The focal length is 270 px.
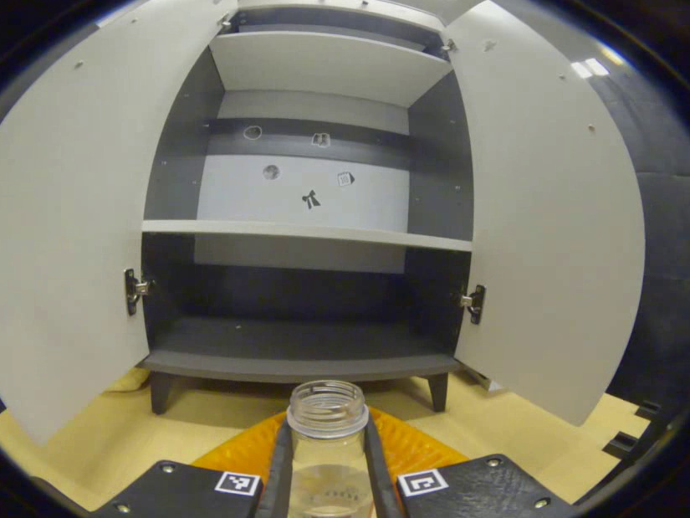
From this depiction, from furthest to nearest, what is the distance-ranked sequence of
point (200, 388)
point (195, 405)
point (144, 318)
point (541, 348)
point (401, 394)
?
point (401, 394) > point (200, 388) > point (195, 405) > point (144, 318) > point (541, 348)

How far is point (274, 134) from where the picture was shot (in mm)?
582

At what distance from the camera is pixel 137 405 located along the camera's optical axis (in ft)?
0.985

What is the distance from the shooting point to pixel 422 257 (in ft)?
1.815

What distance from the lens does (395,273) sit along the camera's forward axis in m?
0.657

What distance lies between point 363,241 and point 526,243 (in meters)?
0.213

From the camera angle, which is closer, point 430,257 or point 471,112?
point 471,112

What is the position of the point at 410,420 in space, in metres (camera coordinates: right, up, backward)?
(0.124, -0.326, -0.390)

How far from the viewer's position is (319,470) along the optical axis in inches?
3.27

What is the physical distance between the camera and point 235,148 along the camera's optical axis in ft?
1.851

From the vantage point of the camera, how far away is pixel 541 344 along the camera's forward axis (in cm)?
23.4

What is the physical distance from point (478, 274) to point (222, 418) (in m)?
0.497

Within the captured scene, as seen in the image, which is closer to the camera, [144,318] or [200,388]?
[144,318]

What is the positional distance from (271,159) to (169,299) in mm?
423

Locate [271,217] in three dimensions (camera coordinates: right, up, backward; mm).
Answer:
(-170, 113, -601)

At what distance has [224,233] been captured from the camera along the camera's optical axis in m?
0.302

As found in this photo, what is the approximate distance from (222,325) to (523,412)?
69.9cm

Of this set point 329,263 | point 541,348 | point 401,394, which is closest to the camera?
point 541,348

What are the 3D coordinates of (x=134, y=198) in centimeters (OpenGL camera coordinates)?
(-26.7, 9.5, -25.7)

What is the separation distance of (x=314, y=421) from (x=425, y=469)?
0.056 m

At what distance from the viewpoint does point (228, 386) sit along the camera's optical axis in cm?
43.9

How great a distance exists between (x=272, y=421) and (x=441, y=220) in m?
0.496

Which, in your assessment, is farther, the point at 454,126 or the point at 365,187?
the point at 365,187
